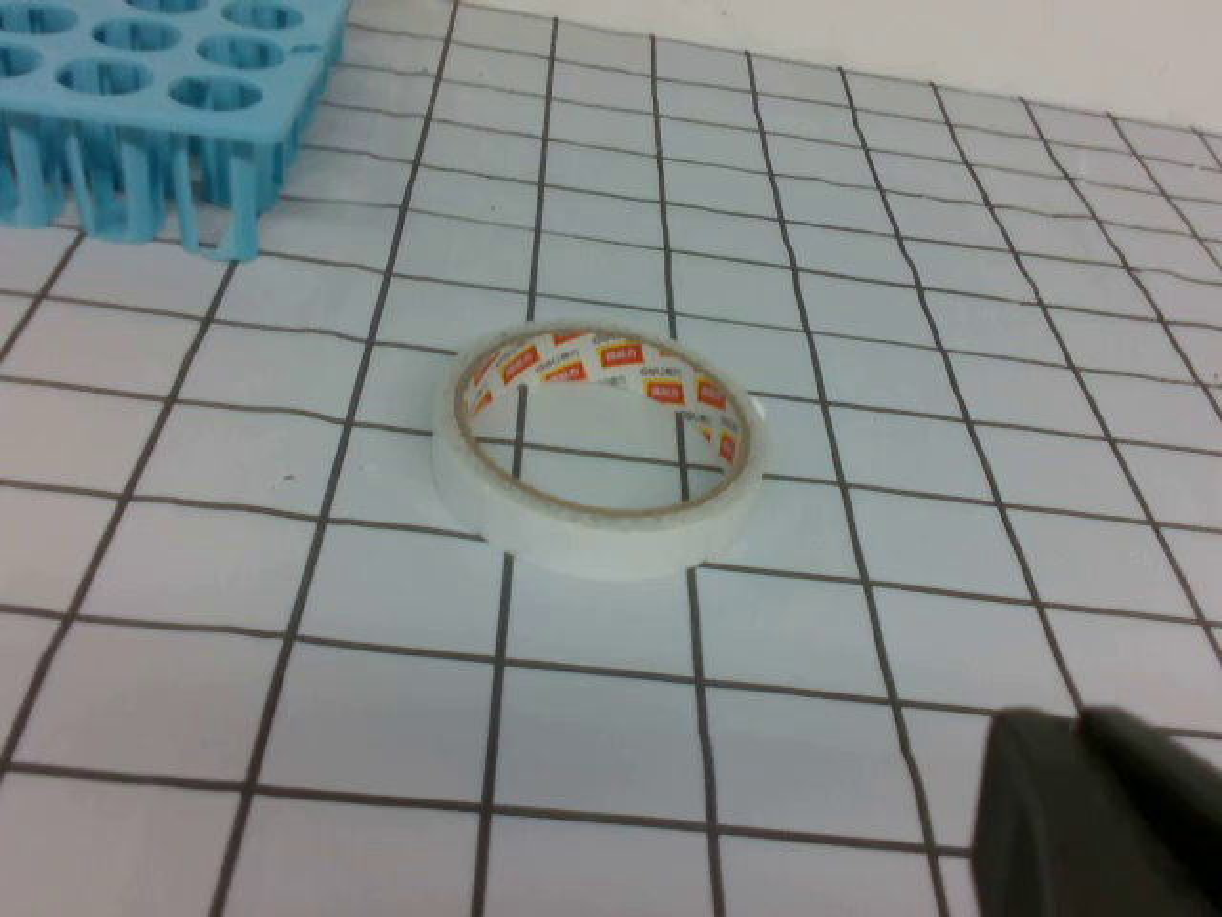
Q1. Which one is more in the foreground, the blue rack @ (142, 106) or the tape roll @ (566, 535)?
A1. the tape roll

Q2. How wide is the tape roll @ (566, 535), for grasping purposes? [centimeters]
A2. 8.7 cm

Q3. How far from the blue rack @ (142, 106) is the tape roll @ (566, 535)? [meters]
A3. 0.177 m

